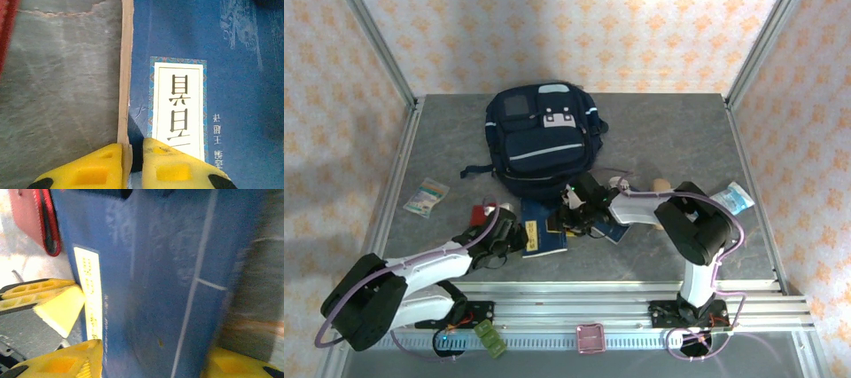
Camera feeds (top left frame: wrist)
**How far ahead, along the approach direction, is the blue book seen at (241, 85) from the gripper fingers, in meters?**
Roughly 0.041 meters

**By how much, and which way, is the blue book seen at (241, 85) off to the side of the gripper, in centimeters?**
6.4 centimeters to the right

